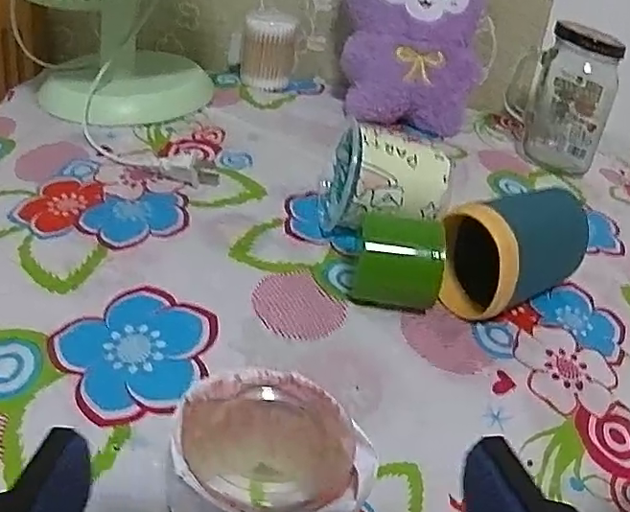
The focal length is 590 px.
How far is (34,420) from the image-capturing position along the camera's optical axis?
9.34 inches

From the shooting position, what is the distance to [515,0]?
0.584 metres

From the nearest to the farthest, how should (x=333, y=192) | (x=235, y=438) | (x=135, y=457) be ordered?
(x=235, y=438) < (x=135, y=457) < (x=333, y=192)

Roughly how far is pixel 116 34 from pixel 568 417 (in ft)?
1.580

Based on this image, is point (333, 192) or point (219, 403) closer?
point (219, 403)

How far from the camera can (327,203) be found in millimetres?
406

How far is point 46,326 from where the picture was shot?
28.5 cm

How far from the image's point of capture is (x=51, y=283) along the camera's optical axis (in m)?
0.313

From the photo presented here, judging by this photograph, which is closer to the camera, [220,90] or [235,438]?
[235,438]

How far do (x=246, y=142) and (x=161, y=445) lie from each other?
1.005 ft

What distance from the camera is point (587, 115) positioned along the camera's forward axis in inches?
19.87

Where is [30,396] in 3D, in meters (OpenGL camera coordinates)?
(-0.133, -0.065, -0.248)

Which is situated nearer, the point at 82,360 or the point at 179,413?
the point at 179,413

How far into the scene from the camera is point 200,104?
0.538 meters

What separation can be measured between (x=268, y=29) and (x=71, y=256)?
0.339 meters

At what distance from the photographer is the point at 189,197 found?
16.07 inches

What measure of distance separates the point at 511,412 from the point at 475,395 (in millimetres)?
22

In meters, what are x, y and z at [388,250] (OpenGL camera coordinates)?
(0.040, 0.003, -0.315)

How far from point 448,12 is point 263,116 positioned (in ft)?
0.665

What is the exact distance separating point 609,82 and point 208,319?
42.9 centimetres

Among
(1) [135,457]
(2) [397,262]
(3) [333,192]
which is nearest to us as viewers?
(1) [135,457]

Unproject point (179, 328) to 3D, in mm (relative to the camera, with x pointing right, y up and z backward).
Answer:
(-70, -38, -301)

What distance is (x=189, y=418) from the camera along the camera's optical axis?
17.2cm
